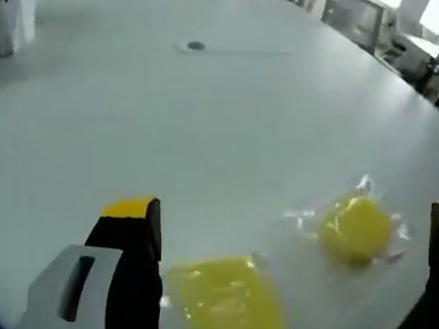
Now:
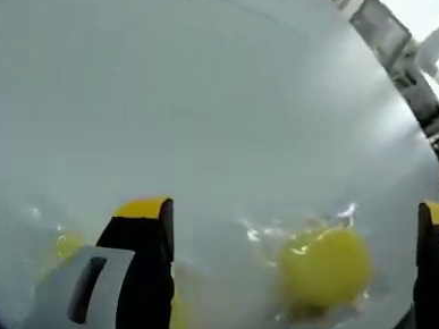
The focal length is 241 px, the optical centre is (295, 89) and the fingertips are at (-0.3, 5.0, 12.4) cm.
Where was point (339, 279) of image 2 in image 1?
[370, 234]
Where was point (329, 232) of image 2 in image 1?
[354, 201]
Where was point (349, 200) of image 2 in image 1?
[366, 174]
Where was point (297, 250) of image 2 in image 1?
[331, 219]
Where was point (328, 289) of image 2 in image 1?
[363, 247]
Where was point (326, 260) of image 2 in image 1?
[354, 221]
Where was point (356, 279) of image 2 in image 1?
[384, 232]
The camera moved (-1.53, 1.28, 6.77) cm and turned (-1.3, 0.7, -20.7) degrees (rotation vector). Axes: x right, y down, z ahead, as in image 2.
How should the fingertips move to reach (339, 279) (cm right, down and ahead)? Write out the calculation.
Match in image 1: (370, 234)
Lens distortion: too large to triangulate
Estimated depth ≈ 14.8 cm
Right of the camera ≈ 3.6 cm
Down from the camera ≈ 15.6 cm
Offset = (right, down, depth) − fingertips = (3.6, 15.6, 14.8) − (-0.3, 5.0, 12.4) = (3.9, 10.6, 2.4) cm
Between the fingers? no
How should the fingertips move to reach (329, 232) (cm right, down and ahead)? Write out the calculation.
Match in image 1: (354, 201)
Lens distortion: too large to triangulate
Estimated depth ≈ 17.6 cm
Right of the camera ≈ 2.9 cm
Down from the camera ≈ 12.1 cm
Offset = (right, down, depth) − fingertips = (2.9, 12.1, 17.6) − (-0.3, 5.0, 12.4) = (3.2, 7.1, 5.2) cm
Between the fingers? no
